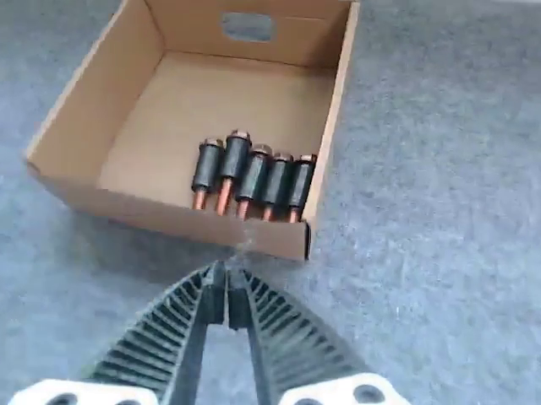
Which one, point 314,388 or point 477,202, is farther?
point 477,202

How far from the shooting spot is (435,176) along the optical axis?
0.915ft

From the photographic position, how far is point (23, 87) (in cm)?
38.7

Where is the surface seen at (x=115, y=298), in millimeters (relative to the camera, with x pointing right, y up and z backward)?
(-113, -67, -267)

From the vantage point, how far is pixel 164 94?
1.157ft

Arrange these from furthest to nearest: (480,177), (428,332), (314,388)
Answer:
(480,177) > (428,332) > (314,388)

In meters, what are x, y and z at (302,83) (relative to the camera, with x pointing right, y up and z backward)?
(0.022, 0.106, -0.339)

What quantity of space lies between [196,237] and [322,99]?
15.9cm

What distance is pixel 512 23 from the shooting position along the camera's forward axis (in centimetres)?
33.2

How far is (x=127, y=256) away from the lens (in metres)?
0.282

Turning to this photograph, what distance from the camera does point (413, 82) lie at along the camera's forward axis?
1.039ft

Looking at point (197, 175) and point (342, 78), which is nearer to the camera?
point (342, 78)

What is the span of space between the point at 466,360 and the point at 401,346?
3.7cm

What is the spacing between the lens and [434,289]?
0.817 ft

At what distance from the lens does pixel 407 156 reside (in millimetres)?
288

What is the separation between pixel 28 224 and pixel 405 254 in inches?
11.37

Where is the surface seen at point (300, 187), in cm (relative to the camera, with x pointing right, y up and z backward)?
(1.7, 1.1, -27.2)

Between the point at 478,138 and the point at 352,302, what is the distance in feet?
0.517

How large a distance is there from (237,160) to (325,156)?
0.091 metres

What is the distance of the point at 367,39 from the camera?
346 millimetres

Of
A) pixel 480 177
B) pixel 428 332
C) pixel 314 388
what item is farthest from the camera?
pixel 480 177

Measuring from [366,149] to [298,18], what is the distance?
0.116 metres

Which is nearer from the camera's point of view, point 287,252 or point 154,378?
point 154,378
